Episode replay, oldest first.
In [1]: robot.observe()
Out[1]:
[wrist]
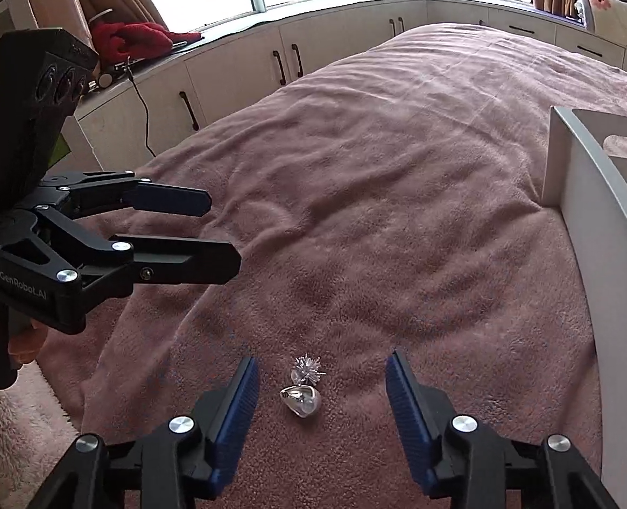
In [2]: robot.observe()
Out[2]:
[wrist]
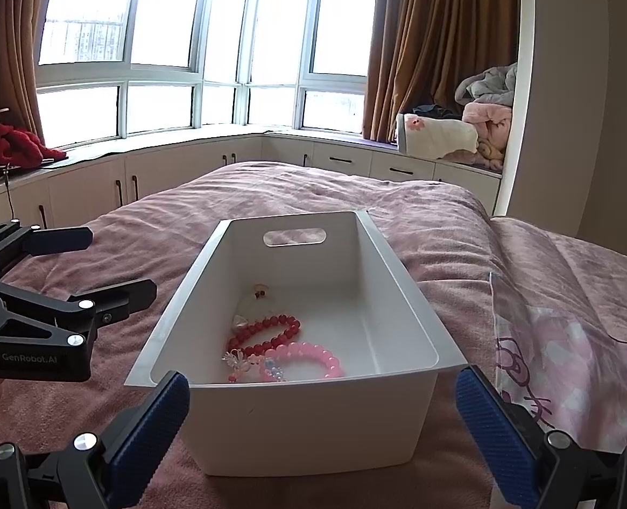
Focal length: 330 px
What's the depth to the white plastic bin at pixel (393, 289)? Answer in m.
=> 0.248 metres
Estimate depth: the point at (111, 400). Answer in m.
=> 0.238 metres
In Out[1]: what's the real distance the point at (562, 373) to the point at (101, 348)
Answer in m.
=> 0.349 metres
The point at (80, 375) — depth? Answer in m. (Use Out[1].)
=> 0.224 metres
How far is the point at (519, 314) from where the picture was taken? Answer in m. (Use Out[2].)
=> 0.338 metres
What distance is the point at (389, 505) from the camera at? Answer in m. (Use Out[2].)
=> 0.162 metres
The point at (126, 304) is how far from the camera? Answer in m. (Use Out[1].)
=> 0.260 metres
